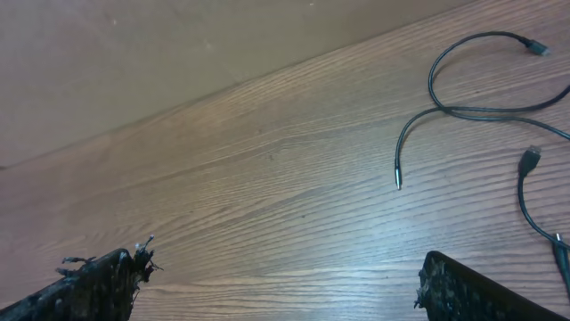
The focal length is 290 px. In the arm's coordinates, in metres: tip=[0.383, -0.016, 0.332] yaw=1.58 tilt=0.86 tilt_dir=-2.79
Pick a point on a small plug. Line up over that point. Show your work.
Small plug: pixel (532, 156)
Spot straight below the gripper: (374, 268)
Gap right in the picture ≈ 0.206 m
Gap up in the picture ≈ 0.134 m
Picture right, in the arm's axes = (cos(yaw), sin(yaw)) = (cos(1.58), sin(1.58)) = (-0.009, 1.000)
Picture up, in the arm's axes = (-sin(yaw), cos(yaw)) = (-1.000, -0.009)
Move = gap right * picture right + gap up * picture up = 0.206 * (-0.009, 1.000) + 0.134 * (-1.000, -0.009) = (-0.136, 0.205) m
New position = tip + move = (0.383, -0.016) + (-0.136, 0.205) = (0.247, 0.189) m
Length of the move = sqrt((-0.136)^2 + 0.205^2) = 0.246 m
Lined up already (within 0.02 m)? 0.246 >= 0.02, so no
